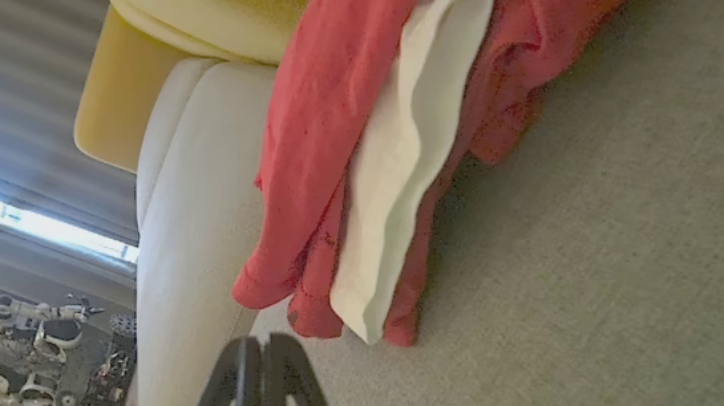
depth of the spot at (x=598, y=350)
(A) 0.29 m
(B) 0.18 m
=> (B)
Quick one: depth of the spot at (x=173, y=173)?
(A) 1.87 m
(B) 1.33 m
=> (B)
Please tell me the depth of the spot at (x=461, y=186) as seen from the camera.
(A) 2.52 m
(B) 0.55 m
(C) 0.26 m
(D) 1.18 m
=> (C)
